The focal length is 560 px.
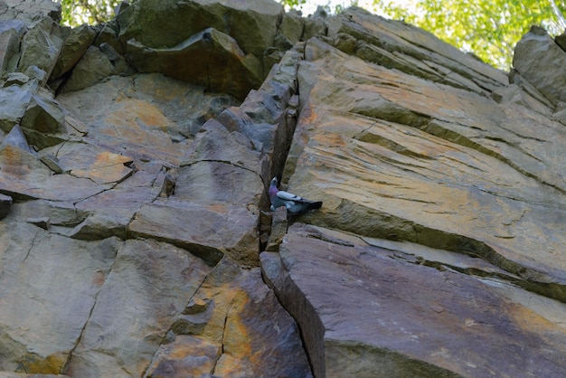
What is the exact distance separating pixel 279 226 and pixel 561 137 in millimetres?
6716

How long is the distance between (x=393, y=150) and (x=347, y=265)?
3.31 m

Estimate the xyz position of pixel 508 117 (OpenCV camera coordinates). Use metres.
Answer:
(4.34, -1.38, 10.73)

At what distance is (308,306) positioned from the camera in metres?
4.83

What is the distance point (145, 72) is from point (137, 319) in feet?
23.8

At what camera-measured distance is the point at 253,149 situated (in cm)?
780

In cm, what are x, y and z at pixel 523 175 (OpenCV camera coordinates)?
(379, -21, 879)

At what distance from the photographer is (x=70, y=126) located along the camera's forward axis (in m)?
8.22

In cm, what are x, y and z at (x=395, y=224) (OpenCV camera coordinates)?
(135, 43, 670)

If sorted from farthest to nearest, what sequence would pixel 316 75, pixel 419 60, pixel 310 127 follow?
pixel 419 60
pixel 316 75
pixel 310 127

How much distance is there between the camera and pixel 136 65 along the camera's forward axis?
37.5 feet

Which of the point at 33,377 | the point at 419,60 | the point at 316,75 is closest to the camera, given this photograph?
the point at 33,377

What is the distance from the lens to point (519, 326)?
5.30 metres

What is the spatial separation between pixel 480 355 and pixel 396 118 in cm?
549

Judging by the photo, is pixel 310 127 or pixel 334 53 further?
pixel 334 53

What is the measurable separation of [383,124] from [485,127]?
2.10 meters

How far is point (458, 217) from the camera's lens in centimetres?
715

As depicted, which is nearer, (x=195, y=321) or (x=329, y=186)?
(x=195, y=321)

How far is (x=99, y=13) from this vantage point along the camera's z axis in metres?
16.3

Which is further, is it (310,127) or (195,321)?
(310,127)

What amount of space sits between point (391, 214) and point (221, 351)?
109 inches

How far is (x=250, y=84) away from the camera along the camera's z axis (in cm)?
1170

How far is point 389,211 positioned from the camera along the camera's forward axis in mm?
6828
